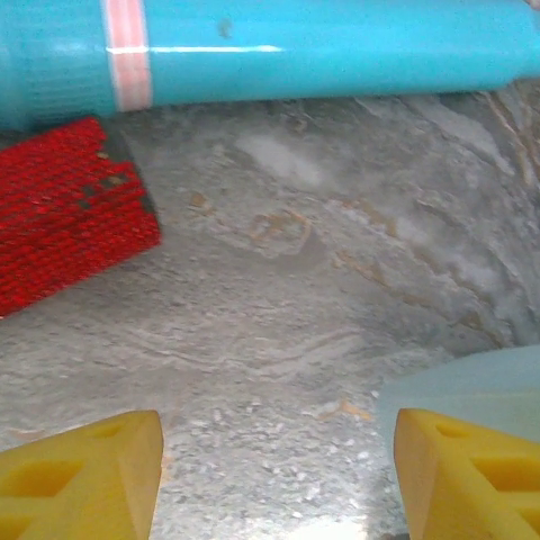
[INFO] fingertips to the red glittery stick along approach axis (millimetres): 25
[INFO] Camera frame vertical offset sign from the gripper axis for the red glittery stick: up
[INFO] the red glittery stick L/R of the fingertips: left
